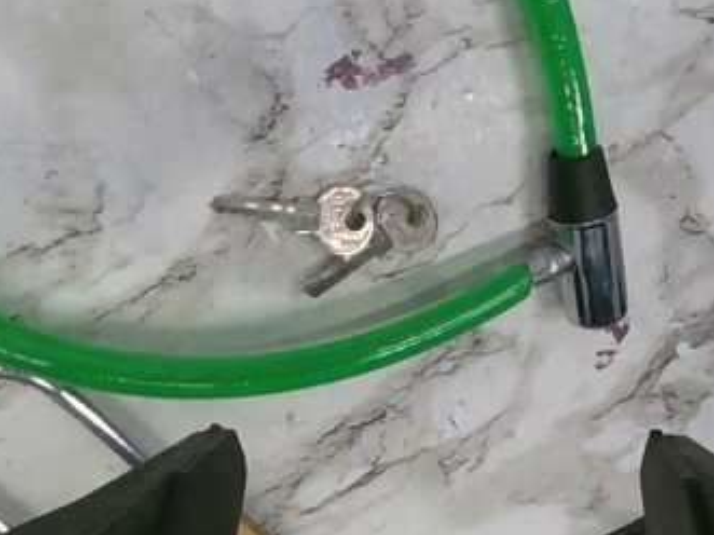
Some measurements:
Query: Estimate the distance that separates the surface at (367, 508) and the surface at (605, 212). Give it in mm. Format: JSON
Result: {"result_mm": 130}
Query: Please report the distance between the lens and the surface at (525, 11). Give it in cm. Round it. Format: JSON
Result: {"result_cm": 25}
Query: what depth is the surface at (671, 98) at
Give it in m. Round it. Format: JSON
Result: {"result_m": 0.27}
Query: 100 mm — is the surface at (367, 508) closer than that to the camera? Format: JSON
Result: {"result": false}
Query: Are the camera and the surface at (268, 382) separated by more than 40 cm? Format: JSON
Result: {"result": false}
